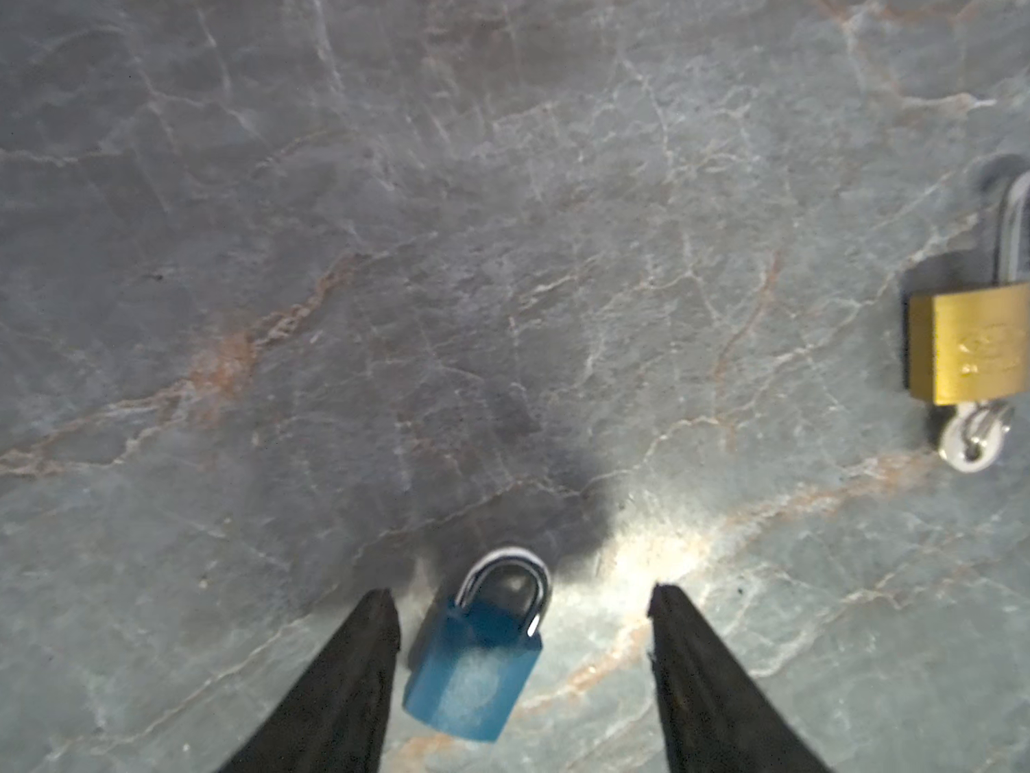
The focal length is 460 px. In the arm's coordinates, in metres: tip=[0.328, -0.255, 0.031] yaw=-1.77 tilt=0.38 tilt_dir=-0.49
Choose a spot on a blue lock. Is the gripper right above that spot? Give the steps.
Blue lock: pixel (468, 669)
Going straight down, the gripper lands at: (504, 574)
Error right in the image ≈ -0.009 m
Error up in the image ≈ -0.016 m
Image right, in the arm's axes = (cos(yaw), sin(yaw)) = (cos(-1.77), sin(-1.77)) = (-0.198, -0.980)
Image up, in the arm's axes = (-sin(yaw), cos(yaw)) = (0.980, -0.198)
Move = error right × image right + error up × image up = -0.009 × (-0.198, -0.980) + (-0.016) × (0.980, -0.198) = (-0.014, 0.012) m
Goal = tip + move = (0.328, -0.255) + (-0.014, 0.012) = (0.314, -0.243) m
Distance to move = √((-0.014)² + 0.012²) = 0.018 m
Lined up (within 0.02 m)? 0.018 < 0.02, so yes
